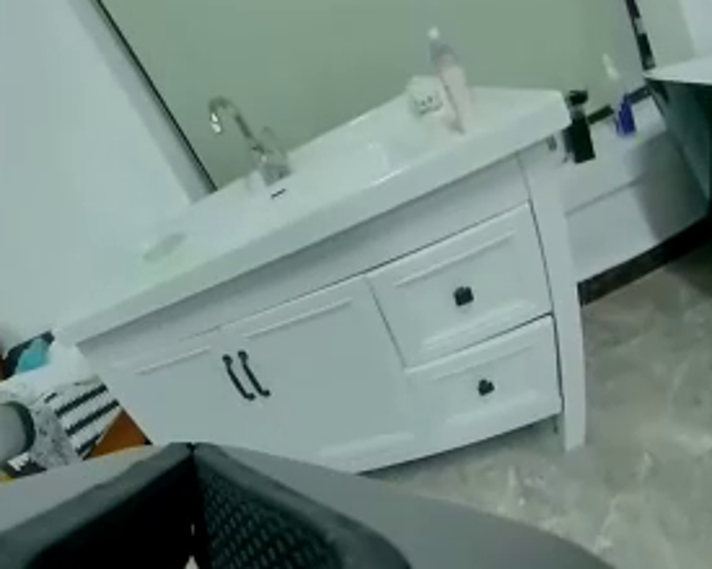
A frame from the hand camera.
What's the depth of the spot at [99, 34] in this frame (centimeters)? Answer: 83.9 cm
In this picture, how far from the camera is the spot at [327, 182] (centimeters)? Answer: 92.1 cm
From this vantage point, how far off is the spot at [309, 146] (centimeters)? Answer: 100.1 cm
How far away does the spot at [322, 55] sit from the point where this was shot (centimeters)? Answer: 108.2 cm
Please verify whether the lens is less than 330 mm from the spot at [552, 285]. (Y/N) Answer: N
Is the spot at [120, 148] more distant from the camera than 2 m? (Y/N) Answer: N
